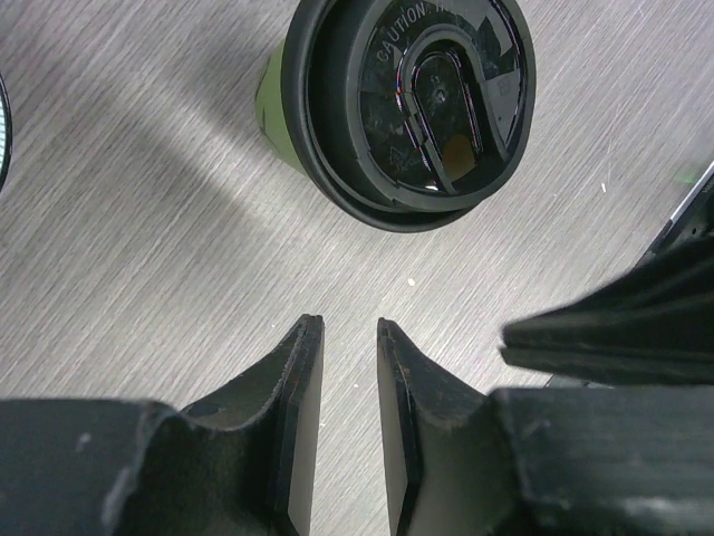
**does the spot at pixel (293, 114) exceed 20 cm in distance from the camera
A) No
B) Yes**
A) No

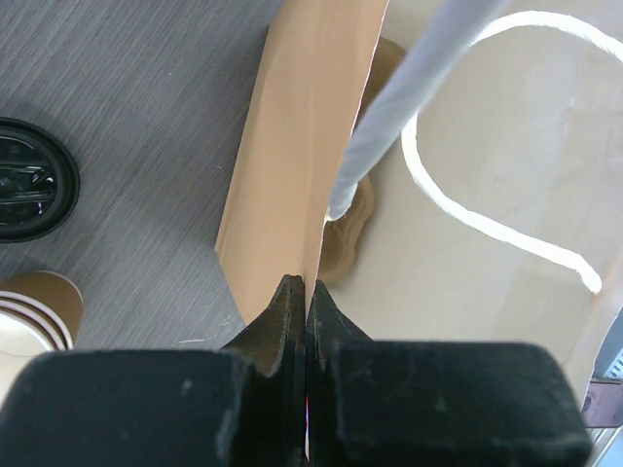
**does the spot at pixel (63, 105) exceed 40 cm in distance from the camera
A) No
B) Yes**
A) No

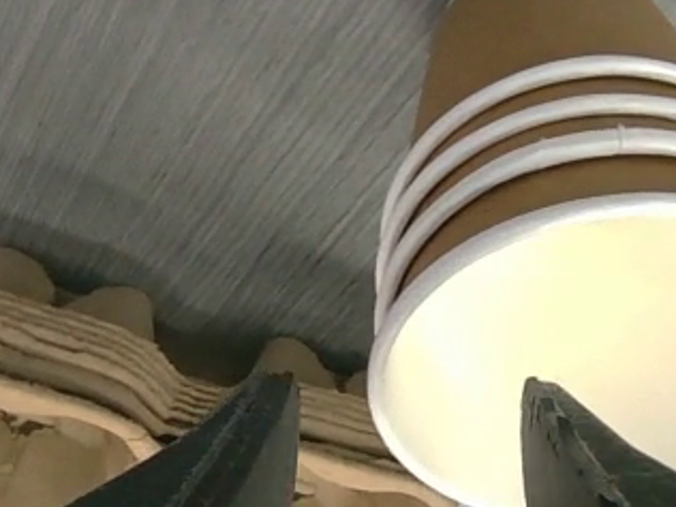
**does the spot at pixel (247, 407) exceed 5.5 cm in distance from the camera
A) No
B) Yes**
B) Yes

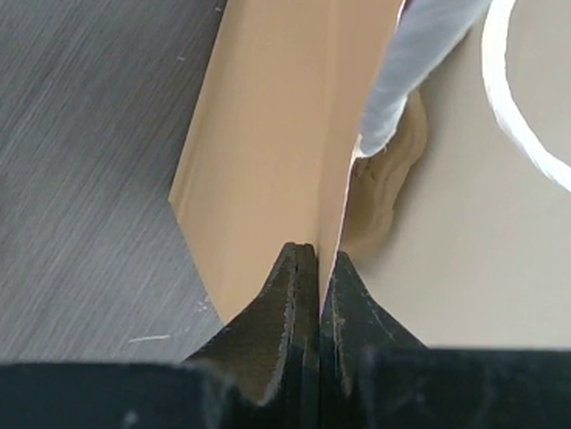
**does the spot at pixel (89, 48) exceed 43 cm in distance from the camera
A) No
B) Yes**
A) No

